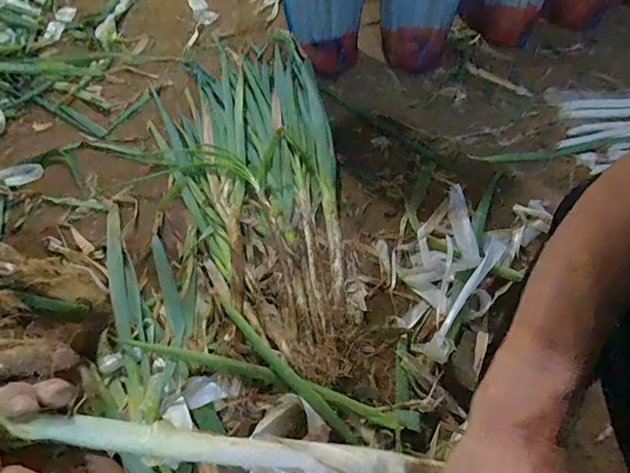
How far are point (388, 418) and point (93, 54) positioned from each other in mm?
1462

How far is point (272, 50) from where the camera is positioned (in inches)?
52.45

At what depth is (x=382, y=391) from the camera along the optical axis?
79.8 cm

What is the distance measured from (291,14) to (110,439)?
1.234 metres

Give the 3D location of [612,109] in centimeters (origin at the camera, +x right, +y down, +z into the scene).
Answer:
(90.7, -38.6, 131.7)

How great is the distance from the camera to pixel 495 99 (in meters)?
1.254

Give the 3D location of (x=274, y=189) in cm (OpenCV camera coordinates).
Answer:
(-9.6, -11.1, 102.3)

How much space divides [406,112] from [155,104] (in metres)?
0.751

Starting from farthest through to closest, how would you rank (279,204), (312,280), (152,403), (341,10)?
(341,10) → (279,204) → (312,280) → (152,403)

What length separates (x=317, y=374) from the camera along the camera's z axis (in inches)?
31.62

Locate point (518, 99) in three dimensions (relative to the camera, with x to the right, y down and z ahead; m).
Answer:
(0.592, -0.399, 1.261)

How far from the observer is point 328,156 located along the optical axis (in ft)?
3.474

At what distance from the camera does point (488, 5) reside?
1398 mm

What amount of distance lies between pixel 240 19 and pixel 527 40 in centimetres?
101.1

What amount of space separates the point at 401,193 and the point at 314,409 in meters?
0.514

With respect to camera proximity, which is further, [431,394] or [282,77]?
[282,77]

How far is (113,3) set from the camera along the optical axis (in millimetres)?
1662

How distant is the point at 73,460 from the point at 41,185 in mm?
1048

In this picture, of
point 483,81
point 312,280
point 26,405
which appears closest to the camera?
point 26,405

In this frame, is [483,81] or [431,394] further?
[483,81]

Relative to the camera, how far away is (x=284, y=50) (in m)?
1.304

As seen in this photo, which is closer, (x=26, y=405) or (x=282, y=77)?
(x=26, y=405)

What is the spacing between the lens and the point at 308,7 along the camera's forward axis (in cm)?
120.3
